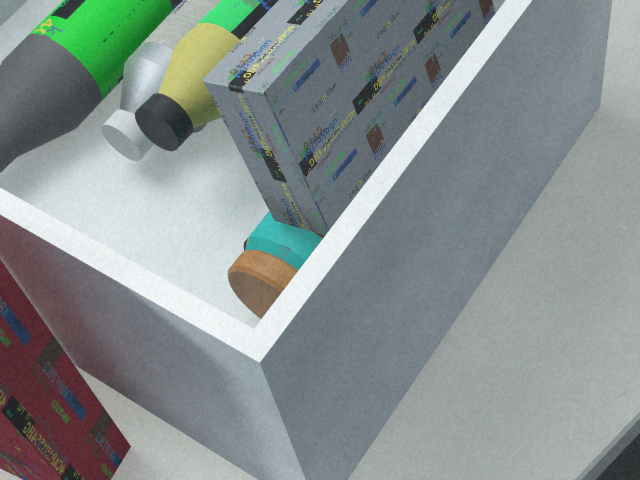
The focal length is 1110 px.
Measure how much further back the box seen at 335,93 is relative to pixel 139,290. -> ~86 millimeters
what is distance of pixel 116,217 to the camera -> ~666 millimeters
Judge whether pixel 197,211 lies more than 400 millimeters away from the camera. Answer yes or no. -> yes
Looking at this photo, what's the depth of pixel 235,287? -> ~590 millimeters
What depth does the camera see pixel 72,404 at? -> ~517 millimeters
Looking at this photo, what's the depth of pixel 134,396? -> ~587 millimeters
Depth reading at pixel 201,213? -> ~659 millimeters
